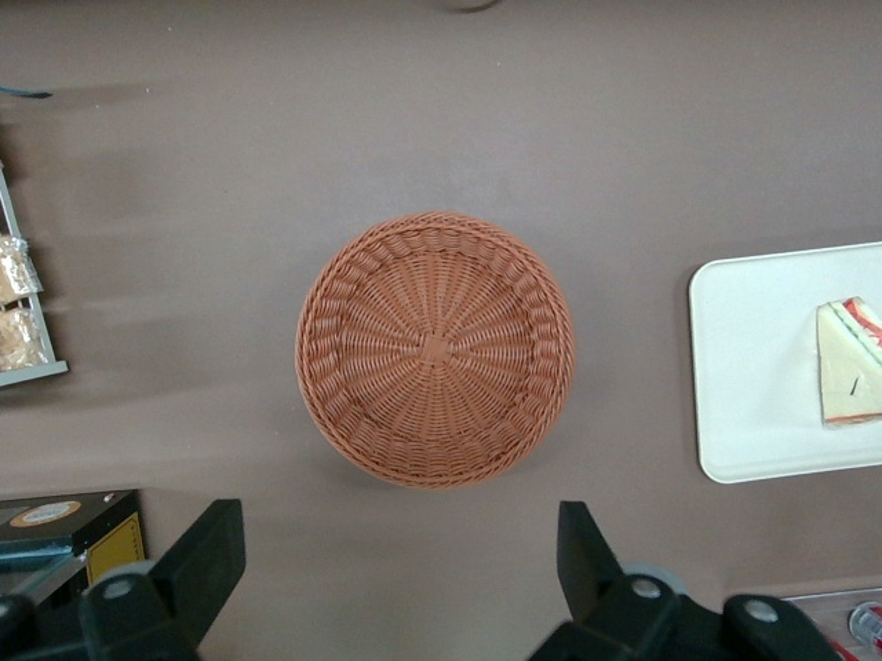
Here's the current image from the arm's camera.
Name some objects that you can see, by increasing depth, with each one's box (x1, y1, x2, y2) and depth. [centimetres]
1. black and yellow box: [0, 490, 145, 607], 50.2 cm
2. clear plastic food package: [0, 235, 41, 306], 55.8 cm
3. clear plastic food package: [0, 308, 48, 372], 56.6 cm
4. gray metal rack: [0, 162, 68, 387], 57.3 cm
5. round wicker basket: [296, 212, 575, 489], 60.4 cm
6. white rectangular tray: [689, 242, 882, 483], 63.1 cm

